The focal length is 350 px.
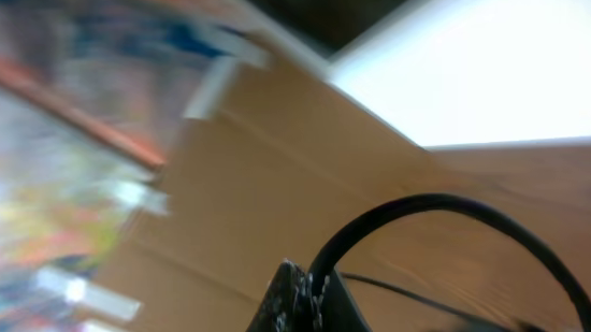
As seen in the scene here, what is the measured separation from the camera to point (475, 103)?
69.8 cm

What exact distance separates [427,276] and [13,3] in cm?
107.9

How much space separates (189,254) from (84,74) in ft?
1.596

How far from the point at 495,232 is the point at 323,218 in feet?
1.411

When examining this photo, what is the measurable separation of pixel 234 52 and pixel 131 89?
0.870 feet

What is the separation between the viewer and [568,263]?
51.7 centimetres

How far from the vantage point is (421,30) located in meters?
0.596

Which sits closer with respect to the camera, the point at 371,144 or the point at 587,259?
the point at 587,259

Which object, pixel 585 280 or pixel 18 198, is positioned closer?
pixel 585 280

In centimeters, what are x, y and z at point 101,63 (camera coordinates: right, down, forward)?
(-45.0, -23.7, 80.9)

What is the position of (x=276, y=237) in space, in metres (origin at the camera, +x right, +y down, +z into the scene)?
(-0.049, 0.190, 0.924)

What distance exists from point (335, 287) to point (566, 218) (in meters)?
0.651

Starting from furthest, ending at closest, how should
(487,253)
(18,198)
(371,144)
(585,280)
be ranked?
(371,144), (18,198), (487,253), (585,280)

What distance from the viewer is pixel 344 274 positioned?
41.45 inches

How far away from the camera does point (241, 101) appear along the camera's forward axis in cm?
89.3

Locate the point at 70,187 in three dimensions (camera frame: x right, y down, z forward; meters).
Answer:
(-0.511, 0.049, 0.795)

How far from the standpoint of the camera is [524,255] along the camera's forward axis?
585 millimetres

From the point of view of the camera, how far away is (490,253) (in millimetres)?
647

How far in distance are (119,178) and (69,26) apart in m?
0.364

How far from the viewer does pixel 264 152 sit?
911 millimetres

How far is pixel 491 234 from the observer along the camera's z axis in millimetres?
666

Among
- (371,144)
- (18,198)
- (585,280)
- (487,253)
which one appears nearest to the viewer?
(585,280)

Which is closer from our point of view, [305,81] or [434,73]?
[434,73]
